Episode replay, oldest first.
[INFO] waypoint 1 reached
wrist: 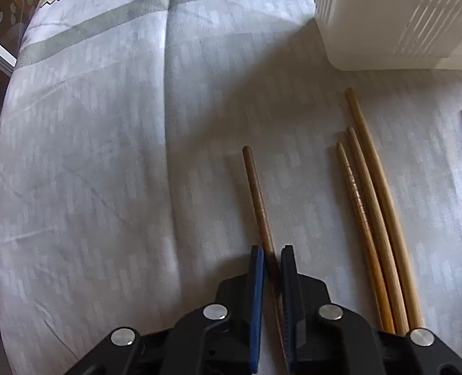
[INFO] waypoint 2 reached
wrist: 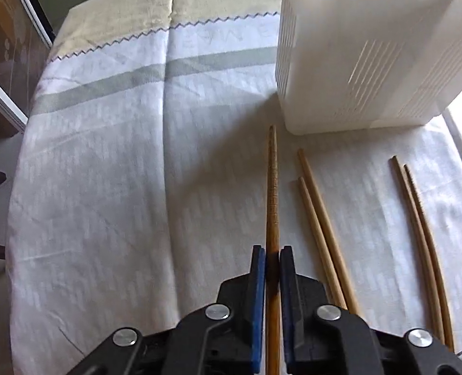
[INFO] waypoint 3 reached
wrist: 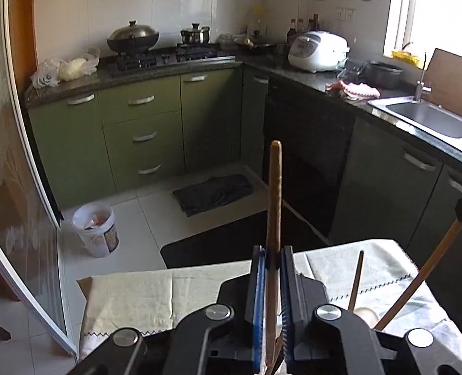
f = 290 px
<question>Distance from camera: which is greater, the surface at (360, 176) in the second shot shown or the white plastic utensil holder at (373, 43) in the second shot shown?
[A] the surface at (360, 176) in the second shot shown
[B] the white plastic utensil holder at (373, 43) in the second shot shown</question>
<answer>A</answer>
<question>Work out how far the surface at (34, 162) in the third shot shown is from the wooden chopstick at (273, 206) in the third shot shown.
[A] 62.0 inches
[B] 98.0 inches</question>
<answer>A</answer>
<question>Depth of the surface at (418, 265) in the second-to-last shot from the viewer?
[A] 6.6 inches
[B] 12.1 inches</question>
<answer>A</answer>
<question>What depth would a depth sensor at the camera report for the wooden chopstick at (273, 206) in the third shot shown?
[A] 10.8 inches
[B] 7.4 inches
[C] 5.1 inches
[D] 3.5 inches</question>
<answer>C</answer>
